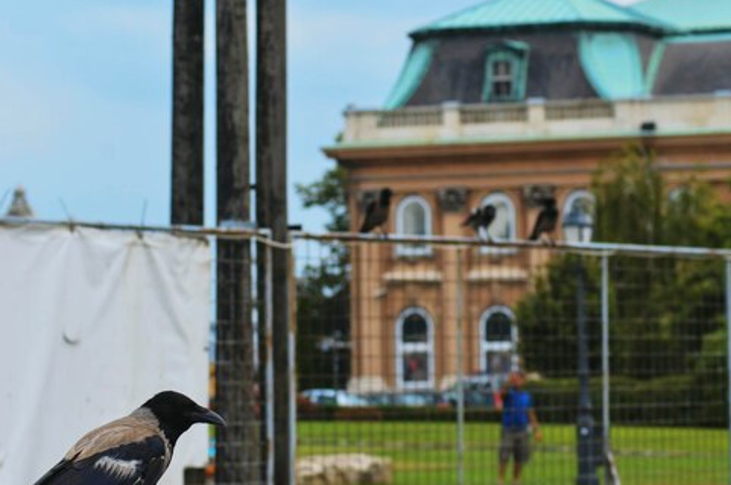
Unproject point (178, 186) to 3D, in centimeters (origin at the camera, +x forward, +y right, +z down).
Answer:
(1126, -90, -27)

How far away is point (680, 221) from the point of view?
72.8m

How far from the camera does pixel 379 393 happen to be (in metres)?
13.7

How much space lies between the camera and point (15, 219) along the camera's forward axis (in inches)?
380

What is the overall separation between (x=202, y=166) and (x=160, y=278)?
1.24m

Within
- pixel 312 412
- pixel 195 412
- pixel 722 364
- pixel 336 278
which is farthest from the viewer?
pixel 722 364

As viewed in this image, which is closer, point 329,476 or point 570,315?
point 329,476

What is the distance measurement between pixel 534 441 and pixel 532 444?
1.48 meters

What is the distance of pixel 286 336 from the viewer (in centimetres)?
1077

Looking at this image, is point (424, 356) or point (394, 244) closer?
point (394, 244)

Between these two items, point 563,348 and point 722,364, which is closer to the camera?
point 722,364

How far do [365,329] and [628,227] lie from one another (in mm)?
58548

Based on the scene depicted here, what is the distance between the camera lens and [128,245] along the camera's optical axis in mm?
10113

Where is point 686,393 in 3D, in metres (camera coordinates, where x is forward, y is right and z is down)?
(20.98, 2.90, 1.36)

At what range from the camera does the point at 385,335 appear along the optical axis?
1258cm

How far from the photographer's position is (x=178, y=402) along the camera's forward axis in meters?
7.29

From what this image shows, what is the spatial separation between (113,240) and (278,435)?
1327mm

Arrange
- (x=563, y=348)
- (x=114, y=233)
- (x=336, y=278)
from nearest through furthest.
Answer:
(x=114, y=233) → (x=336, y=278) → (x=563, y=348)

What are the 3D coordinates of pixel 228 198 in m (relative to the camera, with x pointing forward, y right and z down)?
(10.74, -0.63, -0.20)

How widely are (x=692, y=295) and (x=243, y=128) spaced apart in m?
39.6

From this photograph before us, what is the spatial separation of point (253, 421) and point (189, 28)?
6.51 feet

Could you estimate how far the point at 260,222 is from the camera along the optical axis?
1080cm

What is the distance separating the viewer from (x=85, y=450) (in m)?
7.10
